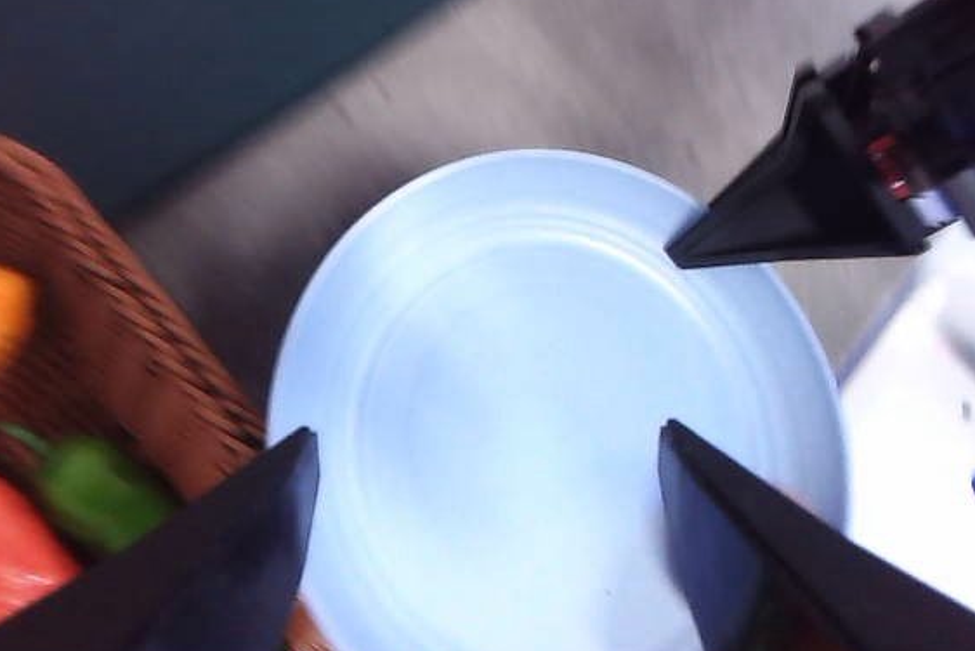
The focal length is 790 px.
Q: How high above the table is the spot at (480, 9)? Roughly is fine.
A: 0.00 meters
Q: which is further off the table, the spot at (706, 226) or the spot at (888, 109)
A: the spot at (888, 109)
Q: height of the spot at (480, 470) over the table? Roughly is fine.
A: 0.06 meters
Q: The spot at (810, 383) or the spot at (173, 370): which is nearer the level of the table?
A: the spot at (173, 370)
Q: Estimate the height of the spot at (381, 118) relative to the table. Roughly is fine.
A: 0.00 meters
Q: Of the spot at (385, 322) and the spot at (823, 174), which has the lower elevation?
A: the spot at (385, 322)
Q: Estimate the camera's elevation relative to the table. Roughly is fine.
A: 0.34 meters
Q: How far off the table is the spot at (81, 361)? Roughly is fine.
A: 0.02 meters
